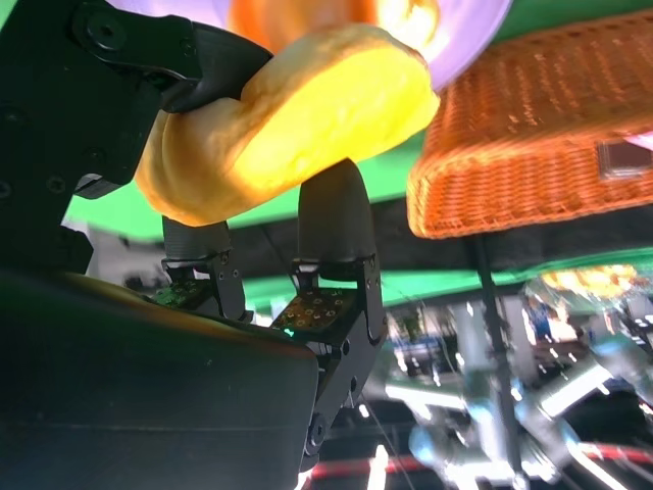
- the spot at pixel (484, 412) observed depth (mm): 1266
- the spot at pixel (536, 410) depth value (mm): 1421
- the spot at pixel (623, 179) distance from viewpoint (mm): 357
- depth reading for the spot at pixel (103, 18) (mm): 63
